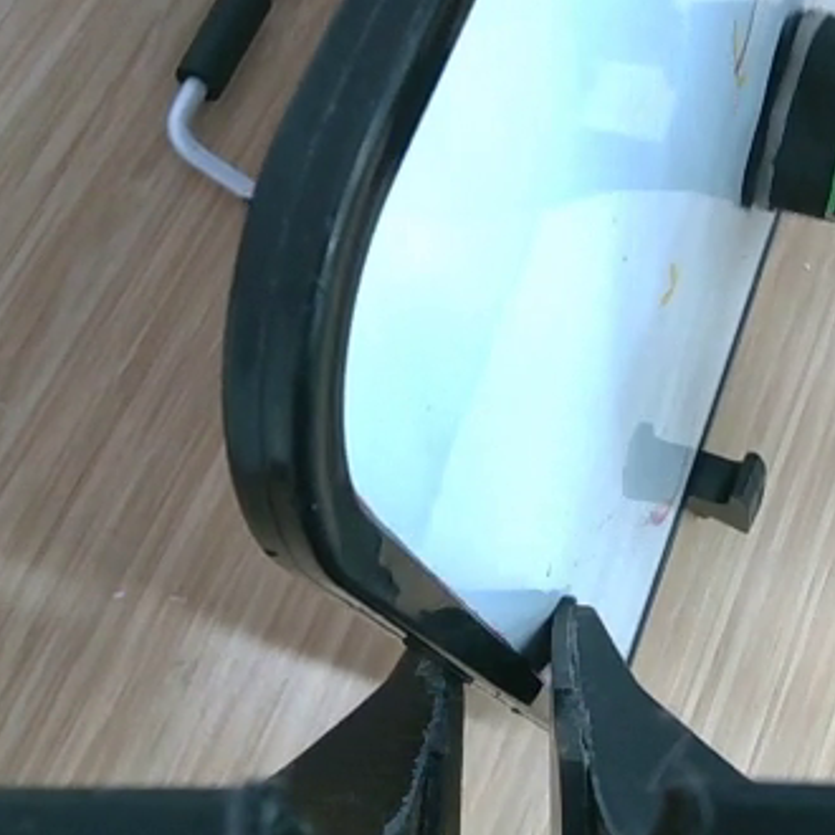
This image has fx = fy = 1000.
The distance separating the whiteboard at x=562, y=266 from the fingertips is 6.2cm.
